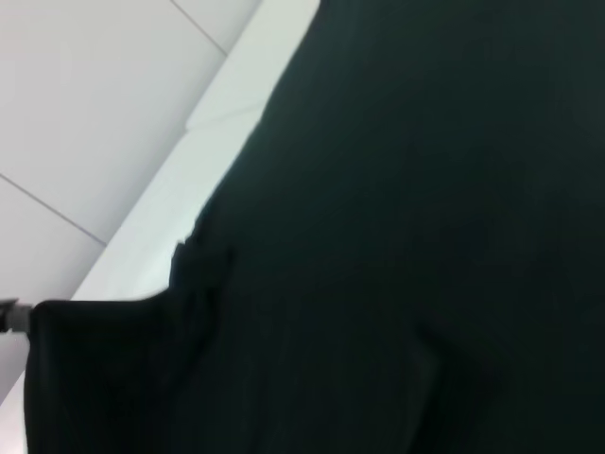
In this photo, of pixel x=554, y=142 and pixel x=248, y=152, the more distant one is pixel x=248, y=152.
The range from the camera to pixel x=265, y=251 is 510 millimeters.
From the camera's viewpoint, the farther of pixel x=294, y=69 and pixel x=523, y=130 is pixel x=294, y=69.
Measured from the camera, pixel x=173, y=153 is 914 millimeters away.
